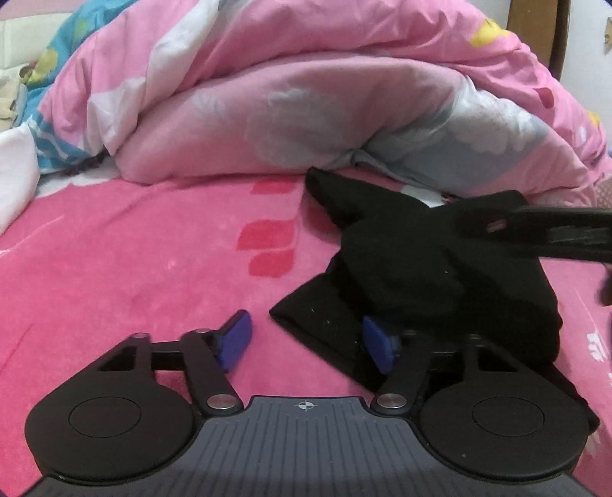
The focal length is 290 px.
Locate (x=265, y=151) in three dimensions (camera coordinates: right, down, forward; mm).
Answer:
(-43, -103, 282)

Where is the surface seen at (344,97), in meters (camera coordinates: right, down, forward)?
(0.037, -0.156, 0.259)

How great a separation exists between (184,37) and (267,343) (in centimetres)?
27.0

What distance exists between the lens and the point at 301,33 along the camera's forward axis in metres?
0.218

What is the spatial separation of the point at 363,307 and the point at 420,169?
0.824 ft

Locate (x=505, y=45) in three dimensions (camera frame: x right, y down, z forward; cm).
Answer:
(27.7, -28.8, 24.8)

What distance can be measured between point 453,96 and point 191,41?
10.94 inches

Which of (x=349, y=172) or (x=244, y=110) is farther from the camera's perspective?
(x=349, y=172)

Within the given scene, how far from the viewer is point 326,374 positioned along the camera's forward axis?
0.136 m

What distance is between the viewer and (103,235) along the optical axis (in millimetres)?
191

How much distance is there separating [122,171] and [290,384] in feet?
0.955

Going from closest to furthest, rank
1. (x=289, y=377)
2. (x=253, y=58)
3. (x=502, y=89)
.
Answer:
(x=289, y=377), (x=253, y=58), (x=502, y=89)

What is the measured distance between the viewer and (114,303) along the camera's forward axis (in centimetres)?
14.2

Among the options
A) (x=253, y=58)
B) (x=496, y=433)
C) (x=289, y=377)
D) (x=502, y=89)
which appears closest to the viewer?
(x=496, y=433)

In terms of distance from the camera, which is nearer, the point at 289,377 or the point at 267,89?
the point at 289,377

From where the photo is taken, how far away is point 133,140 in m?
0.251

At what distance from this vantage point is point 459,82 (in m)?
0.255

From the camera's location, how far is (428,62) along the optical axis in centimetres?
26.1

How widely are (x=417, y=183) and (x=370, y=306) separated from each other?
259 millimetres

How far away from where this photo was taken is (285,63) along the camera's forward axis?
9.23 inches

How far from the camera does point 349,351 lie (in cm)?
14.5

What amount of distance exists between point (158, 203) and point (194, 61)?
145 mm

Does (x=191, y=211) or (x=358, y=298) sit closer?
(x=358, y=298)
